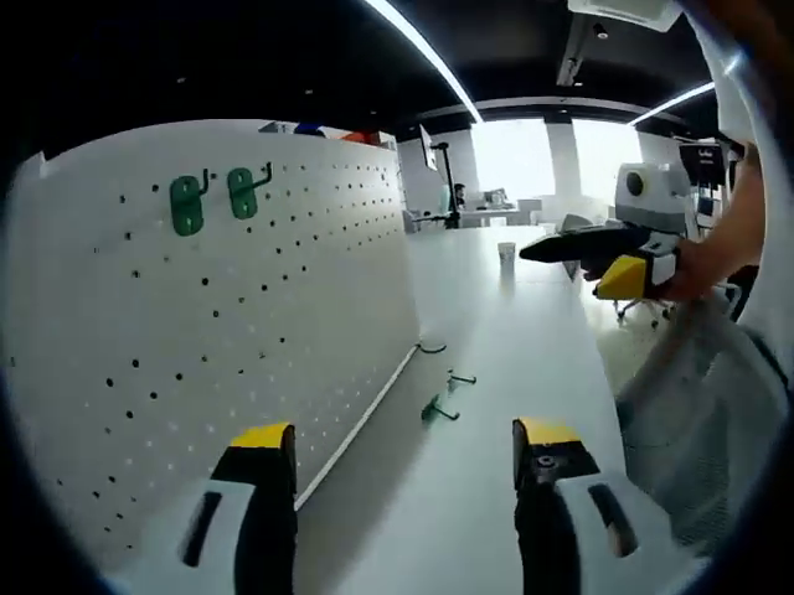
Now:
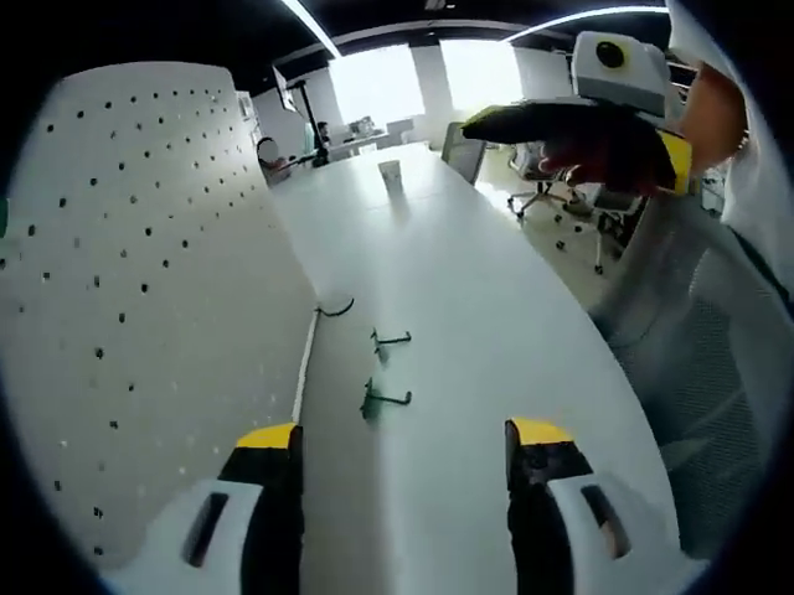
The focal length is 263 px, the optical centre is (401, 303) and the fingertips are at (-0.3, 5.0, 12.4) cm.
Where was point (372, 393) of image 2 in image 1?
[434, 405]
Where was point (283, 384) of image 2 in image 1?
[369, 387]
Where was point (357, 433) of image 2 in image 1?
[413, 427]
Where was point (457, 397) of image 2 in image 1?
[491, 426]
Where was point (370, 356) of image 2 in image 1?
[443, 383]
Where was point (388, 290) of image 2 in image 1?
[474, 346]
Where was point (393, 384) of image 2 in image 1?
[450, 406]
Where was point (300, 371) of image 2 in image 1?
[388, 383]
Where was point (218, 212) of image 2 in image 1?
[361, 242]
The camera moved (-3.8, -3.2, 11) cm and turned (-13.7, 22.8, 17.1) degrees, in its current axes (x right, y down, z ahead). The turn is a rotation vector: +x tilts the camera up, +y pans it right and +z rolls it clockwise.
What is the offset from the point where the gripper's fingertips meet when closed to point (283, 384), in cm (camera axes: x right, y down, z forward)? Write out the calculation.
Match in image 1: (369, 387)
Lens distortion: too large to triangulate
Estimated depth ~ 24.4 cm
Right of the camera ~ -12.2 cm
Down from the camera ~ 8.5 cm
Offset = (right, down, depth) - fingertips = (-12.2, 8.5, 24.4) - (-0.3, 5.0, 12.4) = (-11.9, 3.5, 12.0) cm
If I closed now, would that point be between the fingertips? no
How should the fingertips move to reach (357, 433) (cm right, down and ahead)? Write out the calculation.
Match in image 1: (413, 427)
Lens distortion: small
Corrected for the turn = (413, 427) rotated by (13.7, -22.8, -17.1) degrees = (335, 367)
Disparity in y = 367 - 433 = -66 px
Pixels from centre = 367 - 303 = 64 px
Depth = (focal length * move down - pixels from centre * move ahead) / disparity = (263 * (-3.2) - 64 * 11) / (-66) = (-841.6 - 704) / (-66) = -1545.6 / (-66) = 23.4 cm
Right of the camera ~ -4.3 cm
Down from the camera ~ 12.8 cm
Offset = (right, down, depth) - fingertips = (-4.3, 12.8, 23.4) - (-0.3, 5.0, 12.4) = (-4.0, 7.8, 11.0) cm
If I closed now, would that point be between the fingertips? no
